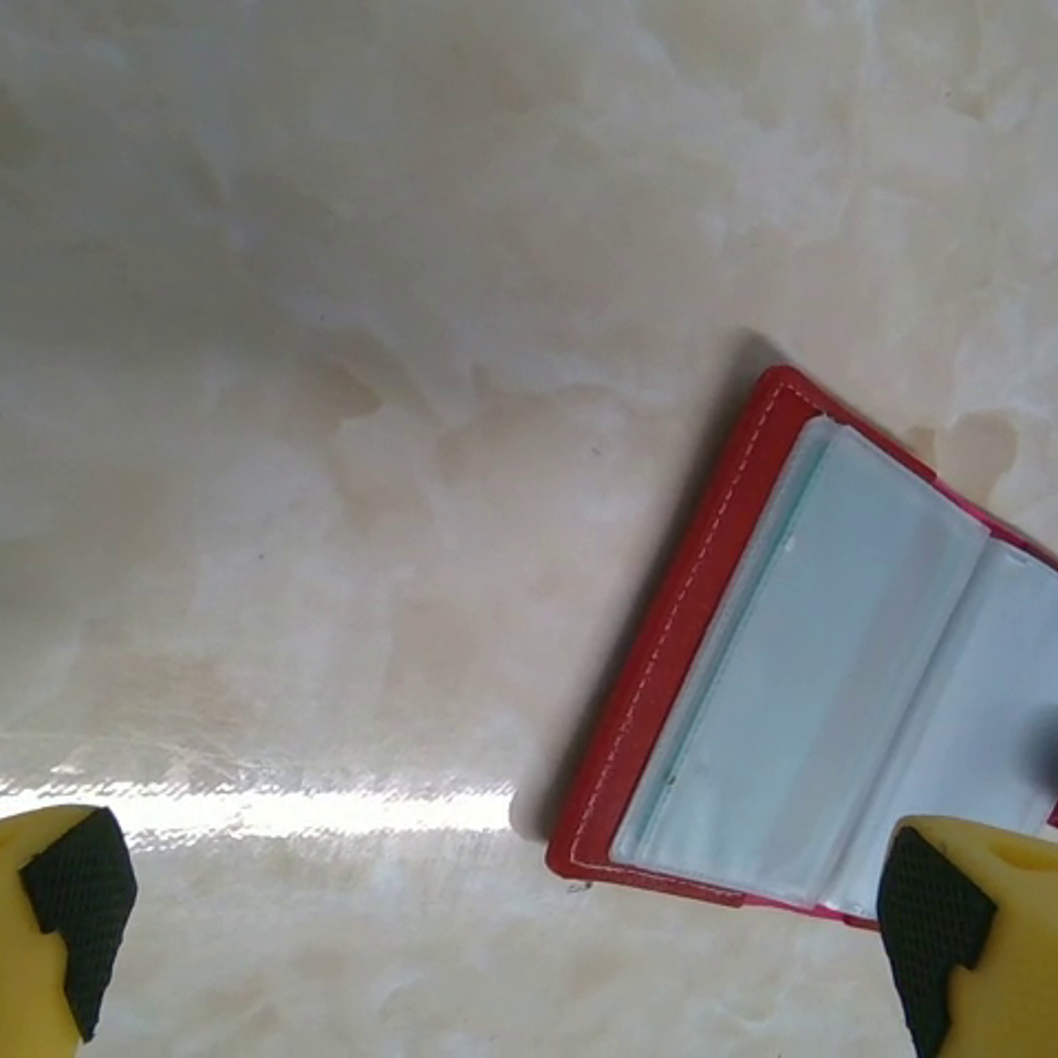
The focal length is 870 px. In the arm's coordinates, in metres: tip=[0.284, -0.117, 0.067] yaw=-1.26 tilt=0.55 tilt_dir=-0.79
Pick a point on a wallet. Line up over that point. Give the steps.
Wallet: pixel (858, 655)
Going straight down, the gripper lands at: (338, 681)
Gap right in the image ≈ 0.108 m
Gap up in the image ≈ -0.011 m (as if seen from straight overhead; perspective puts the point's pixel above the landing spot)
Image right, in the arm's axes = (cos(yaw), sin(yaw)) = (cos(-1.26), sin(-1.26)) = (0.306, -0.952)
Image up, in the arm's axes = (-sin(yaw), cos(yaw)) = (0.952, 0.306)
Move = gap right · image right + gap up · image up = 0.108 · (0.306, -0.952) + (-0.011) · (0.952, 0.306) = (0.023, -0.106) m
New position = tip + move = (0.284, -0.117) + (0.023, -0.106) = (0.307, -0.223) m
Length of the move = √(0.023² + (-0.106)²) = 0.108 m
Lined up before moving (within 0.02 m)? 0.108 ≥ 0.02, so no
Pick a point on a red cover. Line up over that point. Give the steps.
Red cover: pixel (785, 397)
Going straight down, the gripper lands at: (338, 681)
Gap right in the image ≈ 0.084 m
Gap up in the image ≈ 0.045 m
Image right, in the arm's axes = (cos(yaw), sin(yaw)) = (cos(-1.26), sin(-1.26)) = (0.306, -0.952)
Image up, in the arm's axes = (-sin(yaw), cos(yaw)) = (0.952, 0.306)
Move = gap right · image right + gap up · image up = 0.084 · (0.306, -0.952) + 0.045 · (0.952, 0.306) = (0.069, -0.066) m
New position = tip + move = (0.284, -0.117) + (0.069, -0.066) = (0.353, -0.183) m
Length of the move = √(0.069² + (-0.066)²) = 0.095 m
Lined up before moving (within 0.02 m)? 0.095 ≥ 0.02, so no
